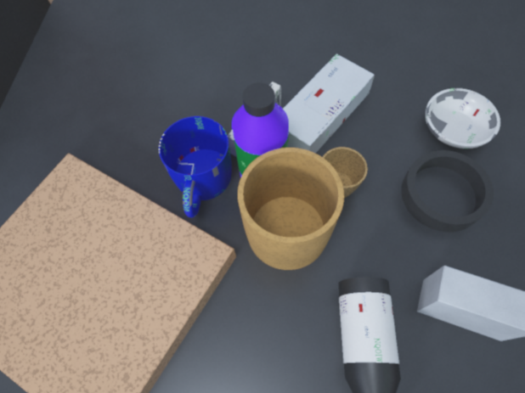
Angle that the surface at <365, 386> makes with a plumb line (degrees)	52 degrees
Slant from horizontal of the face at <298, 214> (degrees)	0 degrees
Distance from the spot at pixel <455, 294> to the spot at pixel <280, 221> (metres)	0.19 meters
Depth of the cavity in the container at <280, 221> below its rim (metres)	0.10 meters
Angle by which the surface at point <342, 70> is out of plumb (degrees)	90 degrees
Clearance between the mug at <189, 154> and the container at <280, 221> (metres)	0.04 meters
